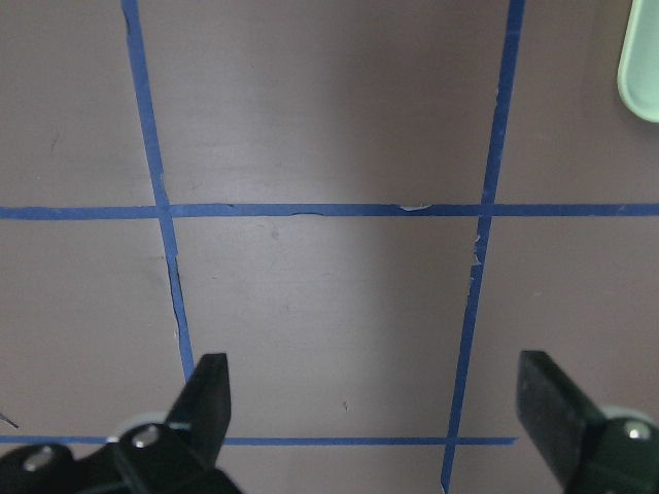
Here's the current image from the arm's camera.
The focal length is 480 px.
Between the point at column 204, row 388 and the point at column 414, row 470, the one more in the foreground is the point at column 204, row 388.
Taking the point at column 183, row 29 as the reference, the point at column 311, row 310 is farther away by 8.9 cm.
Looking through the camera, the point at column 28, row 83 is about 31.7 cm away.
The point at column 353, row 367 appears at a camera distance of 41.8 cm.
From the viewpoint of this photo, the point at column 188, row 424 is 10.8 cm away.
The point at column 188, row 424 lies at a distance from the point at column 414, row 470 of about 42.3 cm.
